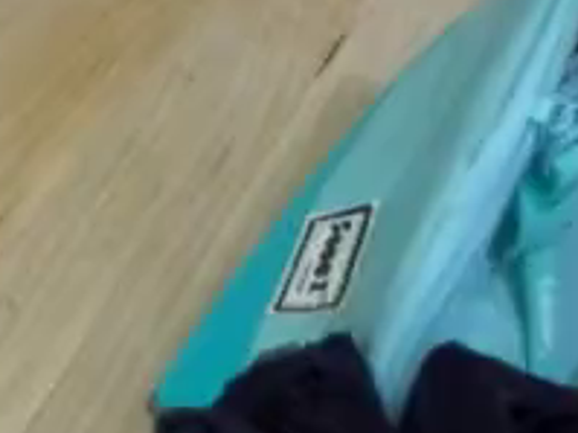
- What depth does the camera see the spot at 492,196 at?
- Somewhere near 211 mm.
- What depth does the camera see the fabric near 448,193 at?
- Somewhere near 210 mm.
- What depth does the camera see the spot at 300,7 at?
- Somewhere near 383 mm.
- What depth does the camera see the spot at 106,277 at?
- Somewhere near 273 mm.
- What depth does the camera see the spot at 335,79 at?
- Somewhere near 362 mm.
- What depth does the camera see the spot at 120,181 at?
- Somewhere near 298 mm.
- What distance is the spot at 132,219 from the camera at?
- 289 mm or so.
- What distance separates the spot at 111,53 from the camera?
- 333 mm, roughly.
